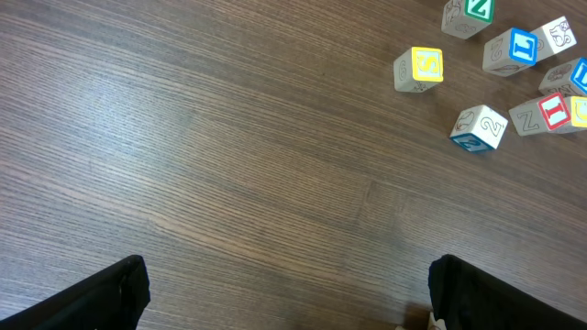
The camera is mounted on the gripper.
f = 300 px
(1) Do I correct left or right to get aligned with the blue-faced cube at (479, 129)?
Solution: Right
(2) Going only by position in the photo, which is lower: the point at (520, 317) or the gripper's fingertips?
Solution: The point at (520, 317)
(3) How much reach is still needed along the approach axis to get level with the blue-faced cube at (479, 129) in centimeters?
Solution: 17.7 centimetres
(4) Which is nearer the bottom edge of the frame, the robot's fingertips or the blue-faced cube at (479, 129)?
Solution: The robot's fingertips
